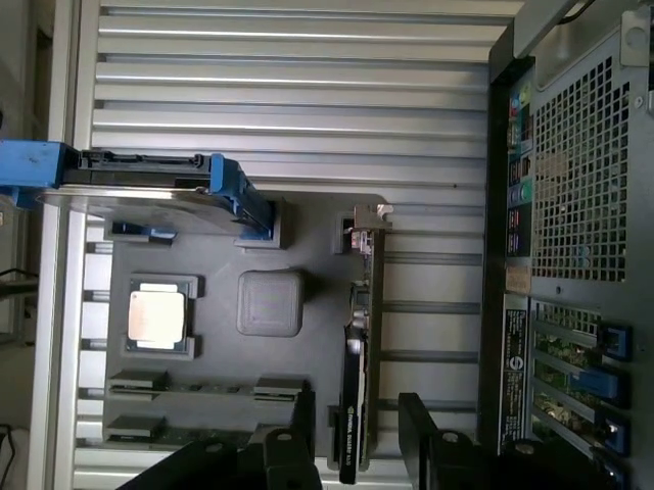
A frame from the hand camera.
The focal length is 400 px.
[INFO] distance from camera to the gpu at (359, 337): 24.9 centimetres.
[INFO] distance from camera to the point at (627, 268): 17.8 centimetres.
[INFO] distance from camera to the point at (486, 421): 30.5 centimetres.
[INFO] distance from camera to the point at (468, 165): 33.0 centimetres.
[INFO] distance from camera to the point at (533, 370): 29.8 centimetres.
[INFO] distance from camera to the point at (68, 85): 34.0 centimetres.
